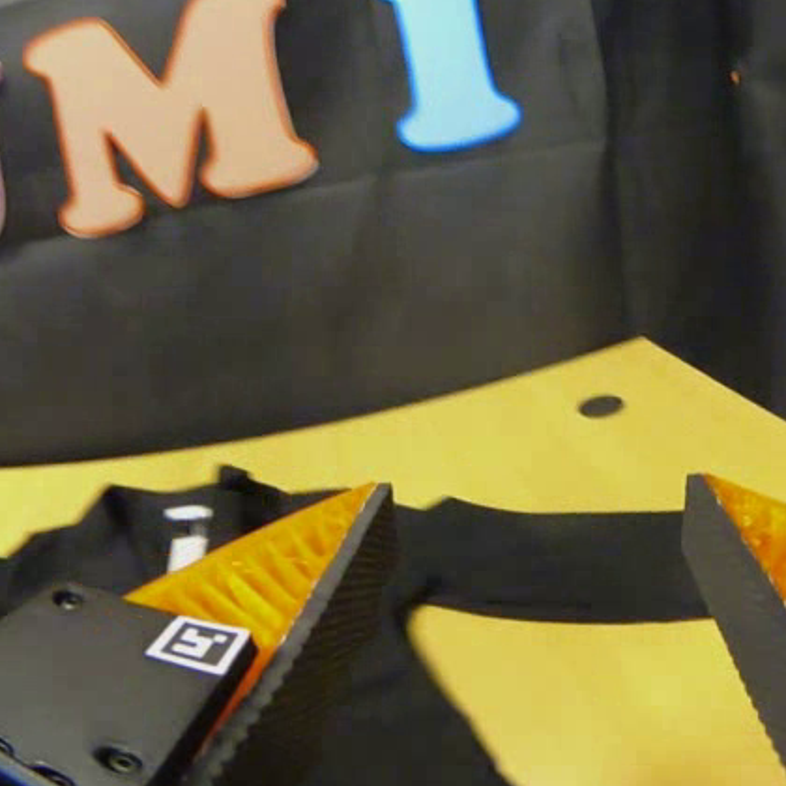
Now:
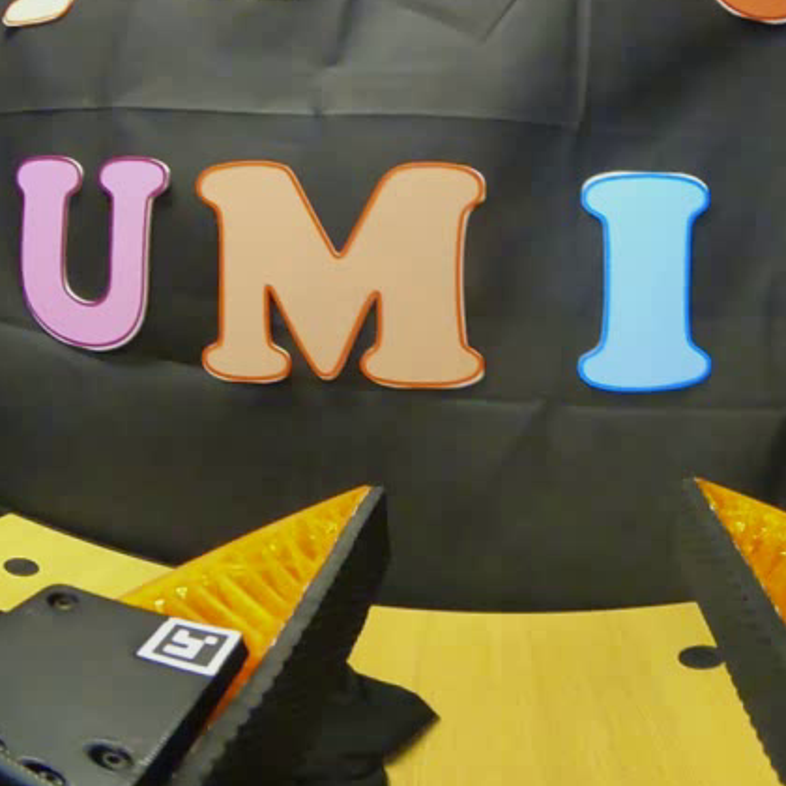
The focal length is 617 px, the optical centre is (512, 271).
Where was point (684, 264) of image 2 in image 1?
[475, 26]
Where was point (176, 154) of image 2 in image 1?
[2, 46]
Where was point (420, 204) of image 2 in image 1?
[225, 19]
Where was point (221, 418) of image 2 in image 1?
[95, 278]
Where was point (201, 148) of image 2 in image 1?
[23, 33]
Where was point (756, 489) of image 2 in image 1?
[600, 222]
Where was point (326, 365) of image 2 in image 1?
[174, 192]
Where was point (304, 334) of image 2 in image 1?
[147, 167]
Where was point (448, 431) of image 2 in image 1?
[299, 226]
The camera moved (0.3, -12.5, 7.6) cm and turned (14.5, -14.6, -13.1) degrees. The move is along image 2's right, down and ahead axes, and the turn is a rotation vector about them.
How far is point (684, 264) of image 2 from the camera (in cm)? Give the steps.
In image 1: (475, 26)
Lens distortion: too large to triangulate
Estimated depth ≈ 71.6 cm
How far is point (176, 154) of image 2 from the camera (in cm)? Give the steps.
In image 1: (2, 46)
Lens distortion: too large to triangulate
Estimated depth ≈ 70.7 cm
